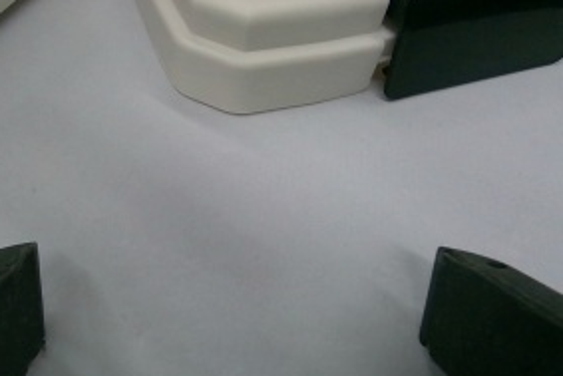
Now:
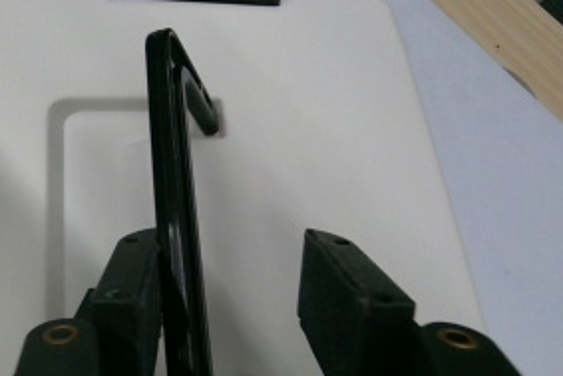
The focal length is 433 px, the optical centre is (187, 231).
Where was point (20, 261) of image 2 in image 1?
out of view
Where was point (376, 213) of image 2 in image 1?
out of view
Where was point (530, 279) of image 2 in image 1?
out of view
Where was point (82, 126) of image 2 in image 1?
out of view
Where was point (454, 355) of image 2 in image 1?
on the gripper
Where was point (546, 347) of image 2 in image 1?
out of view
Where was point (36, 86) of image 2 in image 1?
out of view
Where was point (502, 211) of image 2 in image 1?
out of view
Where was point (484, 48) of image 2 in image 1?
out of view
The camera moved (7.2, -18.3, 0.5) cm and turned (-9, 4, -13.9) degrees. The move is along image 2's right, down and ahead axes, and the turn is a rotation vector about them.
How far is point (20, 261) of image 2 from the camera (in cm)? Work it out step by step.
Same point in image 1: out of view, so can't triangulate
Estimated depth ≈ 13.0 cm
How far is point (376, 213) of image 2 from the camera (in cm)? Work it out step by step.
Same point in image 1: out of view, so can't triangulate
Estimated depth ≈ 15.7 cm
